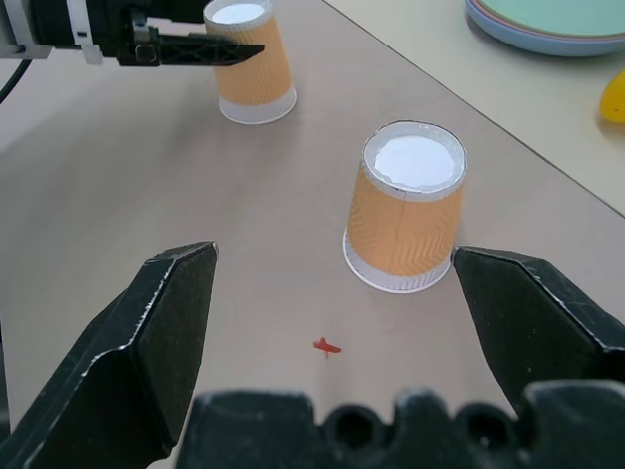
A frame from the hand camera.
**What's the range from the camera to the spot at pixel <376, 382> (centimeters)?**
It's roughly 21.3 centimeters from the lens.

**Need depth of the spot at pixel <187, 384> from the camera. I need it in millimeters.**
Somewhere near 76 millimeters.

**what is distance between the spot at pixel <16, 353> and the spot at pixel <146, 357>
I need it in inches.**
approx 9.5 inches

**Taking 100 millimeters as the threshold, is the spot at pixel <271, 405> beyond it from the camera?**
no

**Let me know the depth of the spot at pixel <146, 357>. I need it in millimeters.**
It's 60 millimeters away.

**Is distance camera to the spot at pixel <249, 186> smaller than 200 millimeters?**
no

